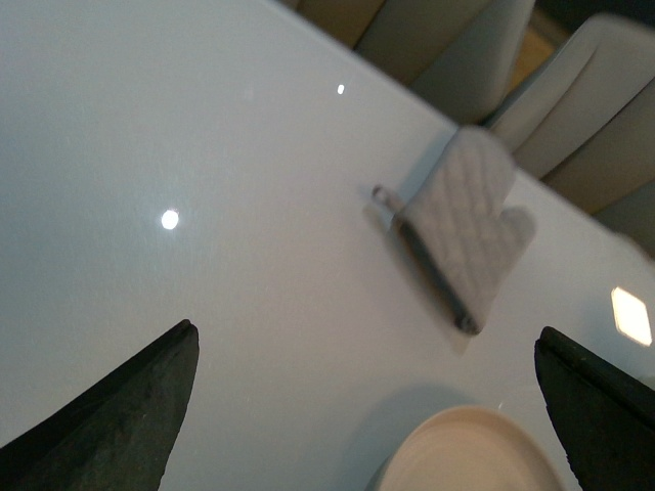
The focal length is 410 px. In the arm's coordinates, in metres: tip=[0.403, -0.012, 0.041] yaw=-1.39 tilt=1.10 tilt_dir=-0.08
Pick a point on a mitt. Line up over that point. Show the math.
Mitt: pixel (460, 231)
Spot straight below the gripper: (182, 424)
Offset right in the picture: about 0.237 m
Offset up in the picture: about 0.196 m
Picture right, in the arm's axes = (cos(yaw), sin(yaw)) = (cos(-1.39), sin(-1.39)) = (0.180, -0.984)
Picture up, in the arm's axes = (-sin(yaw), cos(yaw)) = (0.984, 0.180)
Move = offset right * picture right + offset up * picture up = 0.237 * (0.180, -0.984) + 0.196 * (0.984, 0.180) = (0.236, -0.198) m
New position = tip + move = (0.403, -0.012) + (0.236, -0.198) = (0.639, -0.210) m
Distance to move = sqrt(0.236^2 + (-0.198)^2) = 0.308 m
Lined up before moving (within 0.02 m)? 0.308 >= 0.02, so no
